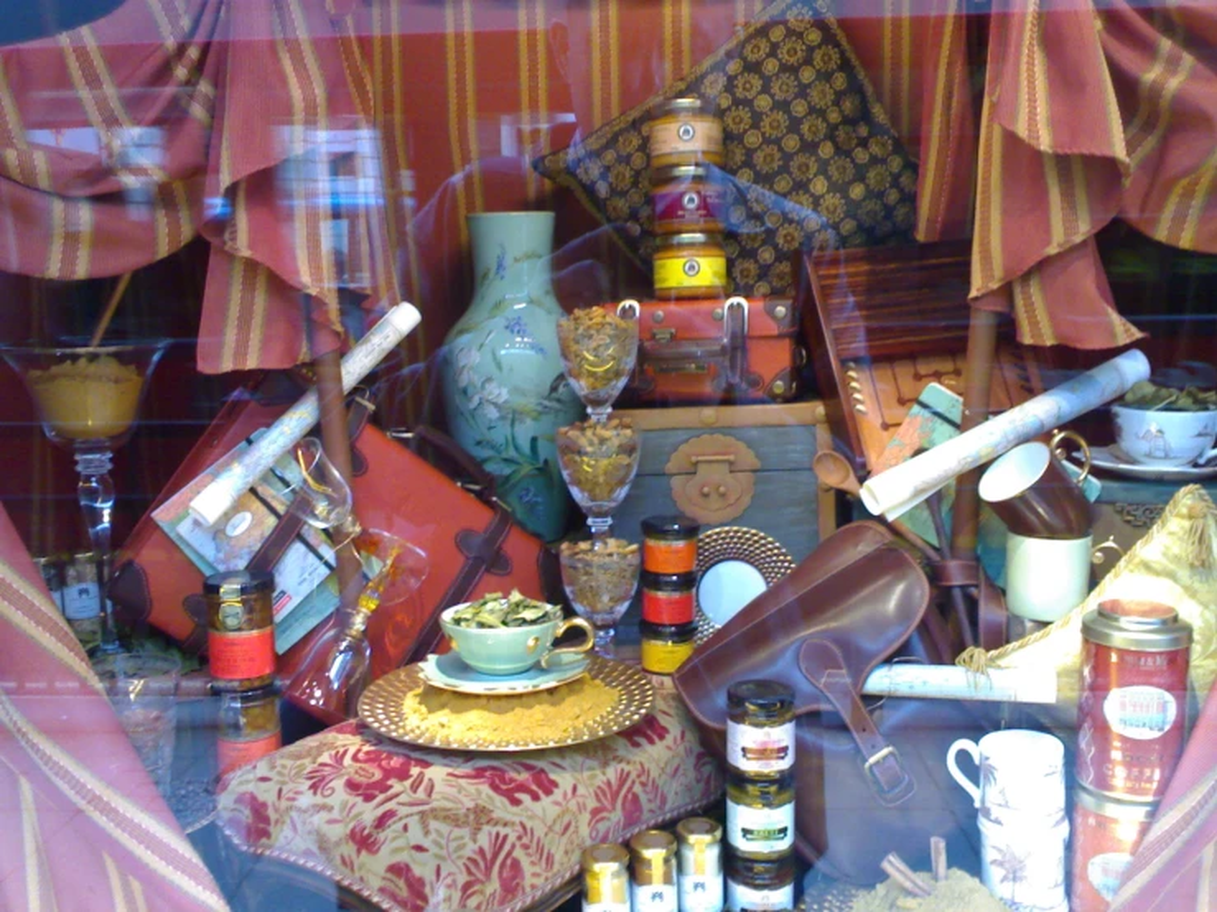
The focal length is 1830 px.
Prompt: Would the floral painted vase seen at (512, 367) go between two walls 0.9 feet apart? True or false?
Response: true

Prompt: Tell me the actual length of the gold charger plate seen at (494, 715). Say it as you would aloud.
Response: one foot

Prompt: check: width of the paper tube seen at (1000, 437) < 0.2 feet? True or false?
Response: true

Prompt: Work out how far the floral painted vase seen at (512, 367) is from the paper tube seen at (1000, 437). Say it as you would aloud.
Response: two feet

